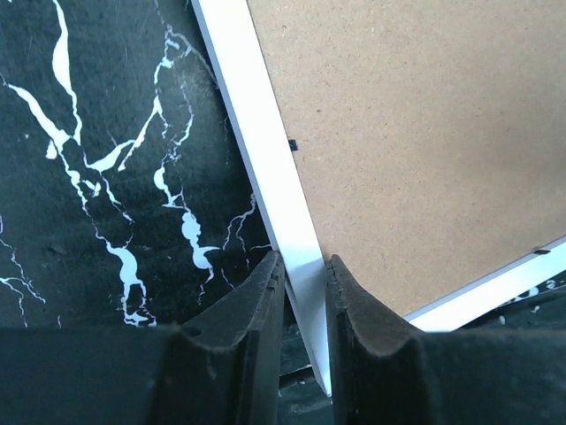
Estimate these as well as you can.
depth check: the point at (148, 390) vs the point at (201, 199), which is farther The point at (201, 199).
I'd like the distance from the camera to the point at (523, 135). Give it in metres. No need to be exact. About 0.20 m.
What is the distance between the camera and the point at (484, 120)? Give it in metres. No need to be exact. About 0.19 m.
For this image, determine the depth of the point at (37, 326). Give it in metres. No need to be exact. About 0.18 m.
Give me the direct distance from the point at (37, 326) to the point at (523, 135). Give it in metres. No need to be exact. About 0.26 m.
